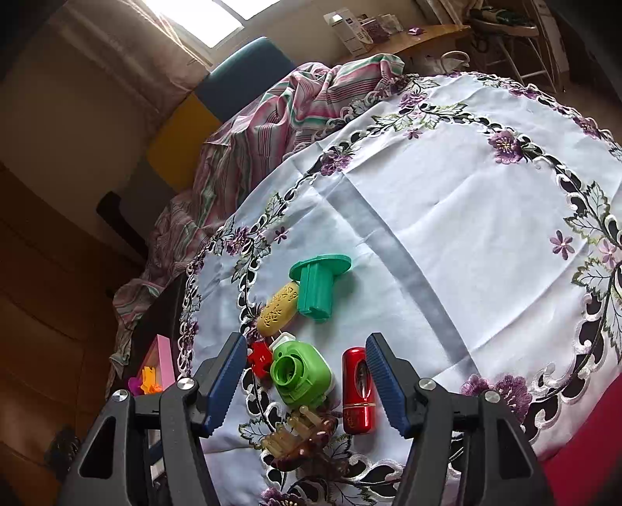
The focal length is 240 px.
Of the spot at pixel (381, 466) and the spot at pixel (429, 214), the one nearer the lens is the spot at pixel (381, 466).
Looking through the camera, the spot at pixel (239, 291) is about 37 cm away.
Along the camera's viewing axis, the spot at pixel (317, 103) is 42 cm out.
